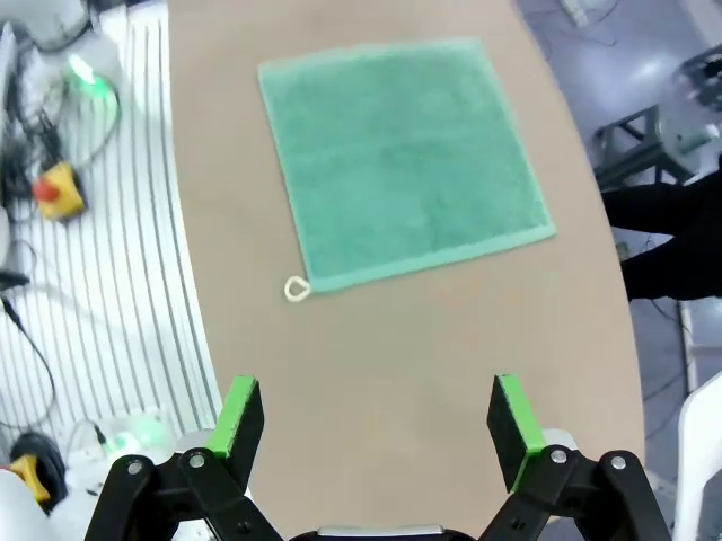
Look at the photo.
For pixel column 243, row 309 versus pixel column 114, row 399, the deeper object is pixel column 114, row 399.
By my estimate, pixel column 595, row 169 is 146.2 cm from the camera.
Going straight from pixel column 243, row 309 to pixel column 411, row 340 covers 20.7 cm.
Pixel column 182, row 276 has a depth from the camera of 60.0 cm.
The depth at pixel column 44, row 326 is 55.8 cm.
Pixel column 191, row 191 sits 48.4 cm from the camera.
Pixel column 411, row 340 appears at a camera distance of 49.6 cm.
